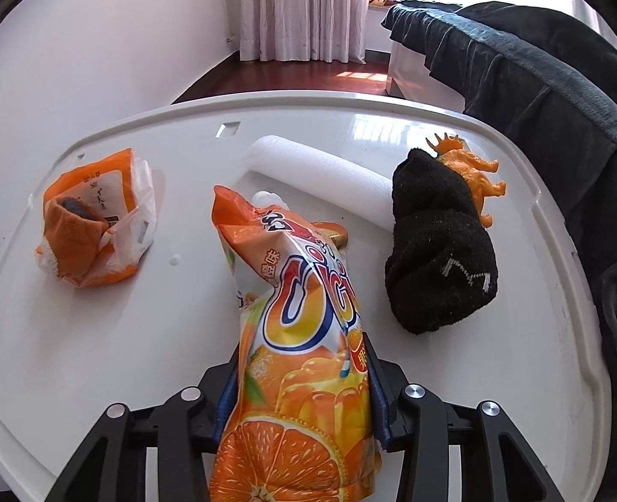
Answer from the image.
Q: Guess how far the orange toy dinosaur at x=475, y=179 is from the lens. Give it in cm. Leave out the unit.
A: 13.4
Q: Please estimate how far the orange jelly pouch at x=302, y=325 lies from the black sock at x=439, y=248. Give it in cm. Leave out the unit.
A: 6.2
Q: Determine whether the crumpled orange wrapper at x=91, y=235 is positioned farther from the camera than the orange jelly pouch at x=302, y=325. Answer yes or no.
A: yes
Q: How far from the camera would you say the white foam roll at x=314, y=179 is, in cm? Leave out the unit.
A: 16.3
